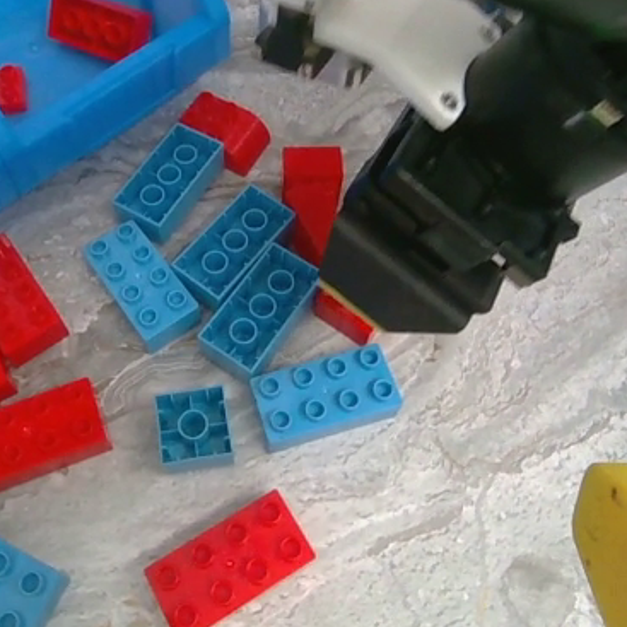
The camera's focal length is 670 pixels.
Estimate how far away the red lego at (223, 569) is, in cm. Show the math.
Actual size ~ 6.3 cm
Edge pixels: (161, 608), (297, 524)
Size in pixels = sqrt((297 - 161)**2 + (608 - 524)**2) = 160 px
Distance = focal length * actual size / size in pixels = 670 * 6.3 / 160 = 26.4 cm
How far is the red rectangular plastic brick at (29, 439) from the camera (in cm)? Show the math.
Actual size ~ 3.5 cm
Edge pixels: (16, 401), (42, 475)
Size in pixels = sqrt((42 - 16)**2 + (475 - 401)**2) = 78 px
Distance = focal length * actual size / size in pixels = 670 * 3.5 / 78 = 30.1 cm
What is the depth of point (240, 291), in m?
0.33
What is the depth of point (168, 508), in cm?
29.9
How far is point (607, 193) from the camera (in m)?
0.38
